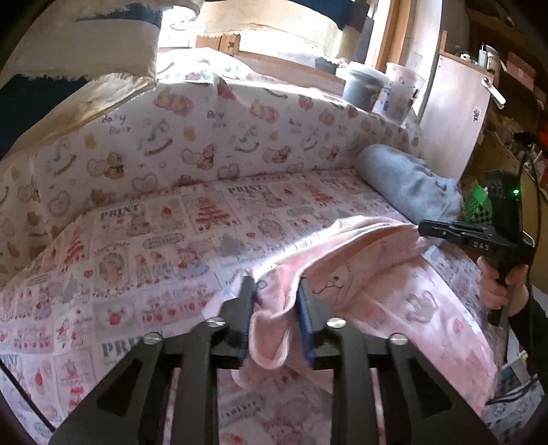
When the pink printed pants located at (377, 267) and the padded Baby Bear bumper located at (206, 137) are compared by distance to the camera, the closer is the pink printed pants.
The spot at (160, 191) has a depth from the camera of 25 cm.
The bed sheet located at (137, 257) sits 17 cm from the camera.
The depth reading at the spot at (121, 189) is 22 cm.
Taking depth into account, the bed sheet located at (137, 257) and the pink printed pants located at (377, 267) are 23 cm apart.
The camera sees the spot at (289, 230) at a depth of 24 cm.
